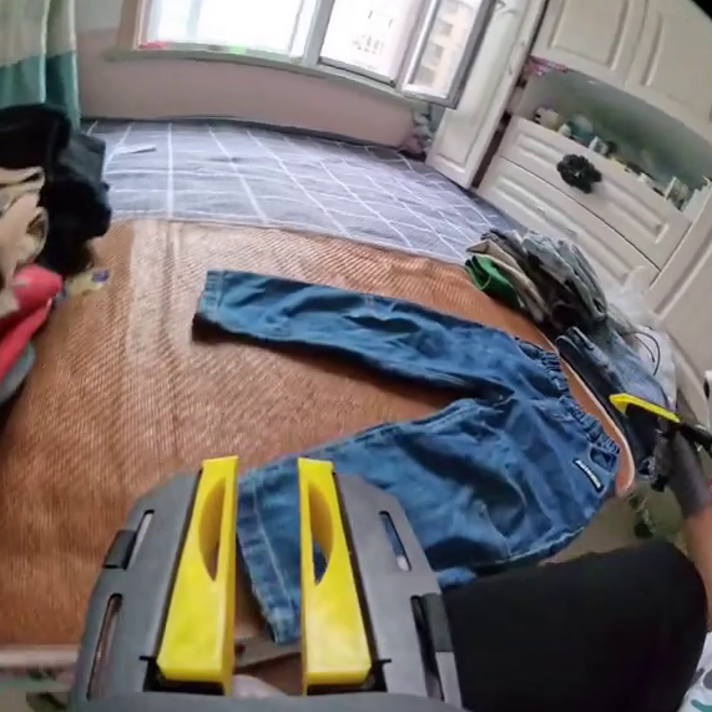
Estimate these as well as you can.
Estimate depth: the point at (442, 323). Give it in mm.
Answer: 1358mm, roughly.
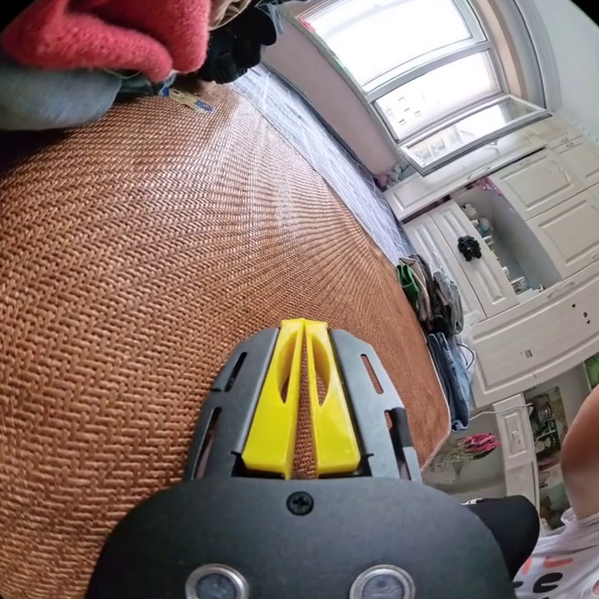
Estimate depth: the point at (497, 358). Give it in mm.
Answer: 2430mm, roughly.
